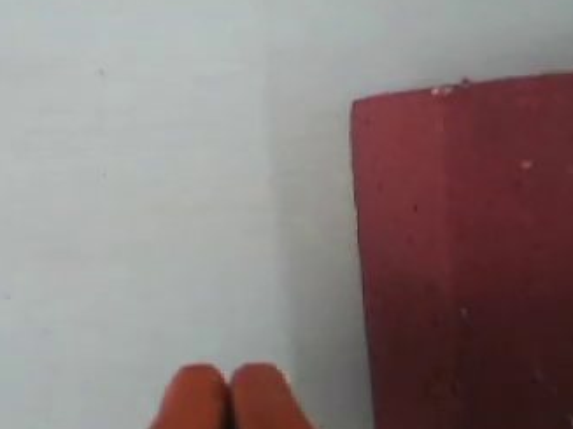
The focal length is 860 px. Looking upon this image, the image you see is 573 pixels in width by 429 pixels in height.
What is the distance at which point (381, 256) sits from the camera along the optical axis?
19.4cm

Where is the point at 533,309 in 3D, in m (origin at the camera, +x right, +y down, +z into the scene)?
(0.045, 0.017, 0.165)

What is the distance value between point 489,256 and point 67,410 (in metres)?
0.100

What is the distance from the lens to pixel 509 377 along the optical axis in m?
0.164

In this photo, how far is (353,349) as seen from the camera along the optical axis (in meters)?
0.210

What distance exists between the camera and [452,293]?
0.161m

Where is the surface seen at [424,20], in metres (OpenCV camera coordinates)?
(0.033, -0.046, 0.209)

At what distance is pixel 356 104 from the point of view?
202 mm

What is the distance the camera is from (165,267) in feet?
0.647

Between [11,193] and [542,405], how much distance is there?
117 millimetres

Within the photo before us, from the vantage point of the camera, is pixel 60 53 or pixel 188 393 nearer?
pixel 188 393

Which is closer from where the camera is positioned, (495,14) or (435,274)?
(435,274)

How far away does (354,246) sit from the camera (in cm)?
20.9

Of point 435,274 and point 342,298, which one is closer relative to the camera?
point 435,274

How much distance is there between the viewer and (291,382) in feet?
0.679

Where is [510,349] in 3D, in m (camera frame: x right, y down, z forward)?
(0.041, 0.025, 0.164)

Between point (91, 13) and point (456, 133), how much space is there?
0.085 metres

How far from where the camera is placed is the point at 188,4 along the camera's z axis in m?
0.194

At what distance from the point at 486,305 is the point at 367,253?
0.045 m

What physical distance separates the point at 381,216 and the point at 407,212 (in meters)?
0.016

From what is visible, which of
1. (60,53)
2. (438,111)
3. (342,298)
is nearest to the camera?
(438,111)

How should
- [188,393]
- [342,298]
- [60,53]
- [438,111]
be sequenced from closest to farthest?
[188,393] < [438,111] < [60,53] < [342,298]
